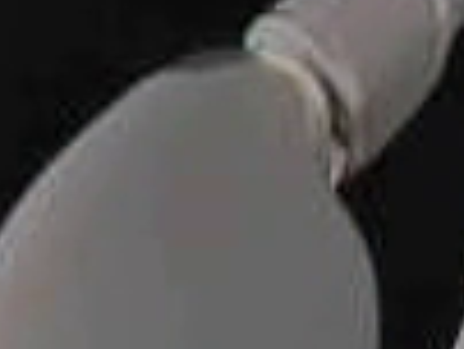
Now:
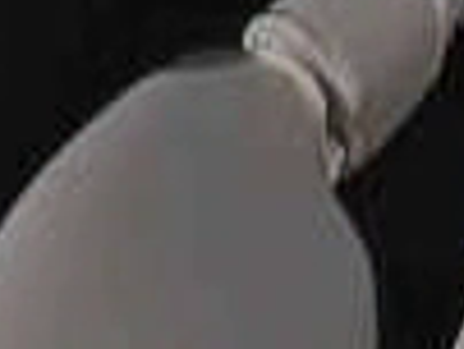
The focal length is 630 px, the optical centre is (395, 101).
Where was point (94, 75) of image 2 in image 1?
[86, 72]
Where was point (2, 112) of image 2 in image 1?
out of view
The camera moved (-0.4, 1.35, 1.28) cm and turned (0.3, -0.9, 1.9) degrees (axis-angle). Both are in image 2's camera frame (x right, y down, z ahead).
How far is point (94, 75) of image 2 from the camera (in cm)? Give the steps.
Match in image 1: (86, 72)
Lens distortion: too large to triangulate
Depth ≈ 72.6 cm
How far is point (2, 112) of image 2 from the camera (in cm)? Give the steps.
Match in image 1: out of view, so can't triangulate
Depth ≈ 74.6 cm
